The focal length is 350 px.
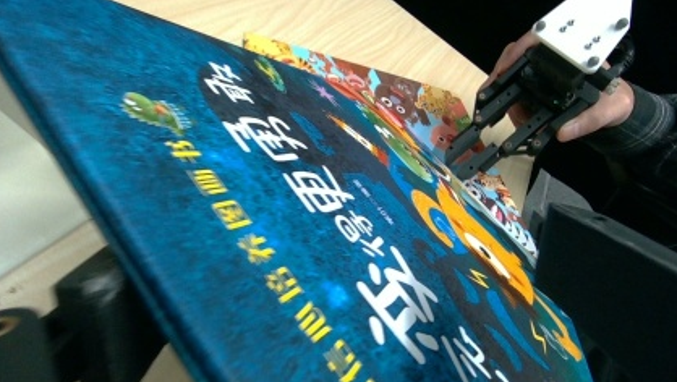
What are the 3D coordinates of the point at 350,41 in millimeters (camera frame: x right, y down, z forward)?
(15, -191, 447)

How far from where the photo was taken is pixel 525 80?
298 mm

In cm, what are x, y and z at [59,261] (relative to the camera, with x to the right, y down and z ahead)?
(-15.2, 3.8, 18.9)

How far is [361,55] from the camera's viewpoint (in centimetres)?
44.0

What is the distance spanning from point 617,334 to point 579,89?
0.899 feet

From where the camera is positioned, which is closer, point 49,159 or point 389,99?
point 49,159

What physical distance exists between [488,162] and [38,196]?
0.319m

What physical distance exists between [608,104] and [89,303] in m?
0.371

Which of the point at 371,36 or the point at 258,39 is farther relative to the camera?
the point at 371,36

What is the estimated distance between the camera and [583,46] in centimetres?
24.4

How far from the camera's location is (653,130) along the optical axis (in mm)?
343

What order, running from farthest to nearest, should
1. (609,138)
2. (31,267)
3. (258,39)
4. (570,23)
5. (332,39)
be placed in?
(332,39) → (609,138) → (258,39) → (570,23) → (31,267)

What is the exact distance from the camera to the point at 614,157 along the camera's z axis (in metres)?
0.388

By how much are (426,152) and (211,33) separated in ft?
0.787

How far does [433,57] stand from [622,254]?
50.3cm

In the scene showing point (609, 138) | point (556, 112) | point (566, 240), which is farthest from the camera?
point (609, 138)

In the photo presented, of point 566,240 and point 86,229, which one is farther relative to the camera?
point 86,229

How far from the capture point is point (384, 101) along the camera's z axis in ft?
1.143

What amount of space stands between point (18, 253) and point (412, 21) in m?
0.558

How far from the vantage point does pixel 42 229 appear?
0.194 m

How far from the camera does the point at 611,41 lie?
23.9 centimetres

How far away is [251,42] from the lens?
0.314 m

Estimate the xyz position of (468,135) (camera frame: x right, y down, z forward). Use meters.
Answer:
(0.114, -0.049, 0.307)
